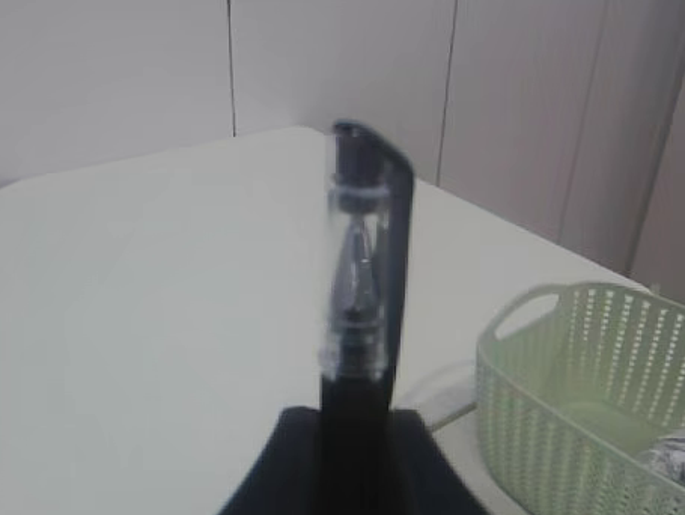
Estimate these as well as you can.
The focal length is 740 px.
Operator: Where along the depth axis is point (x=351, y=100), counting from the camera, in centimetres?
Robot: 110.1 cm.
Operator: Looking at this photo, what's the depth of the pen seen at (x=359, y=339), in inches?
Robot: 4.1 in.
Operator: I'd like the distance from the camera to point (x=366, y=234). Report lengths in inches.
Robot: 3.9 in.
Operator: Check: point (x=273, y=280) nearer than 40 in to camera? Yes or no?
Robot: Yes.
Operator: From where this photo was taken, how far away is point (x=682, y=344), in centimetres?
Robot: 48.7 cm.
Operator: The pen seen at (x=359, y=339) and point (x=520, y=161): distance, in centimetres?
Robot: 136.5 cm.
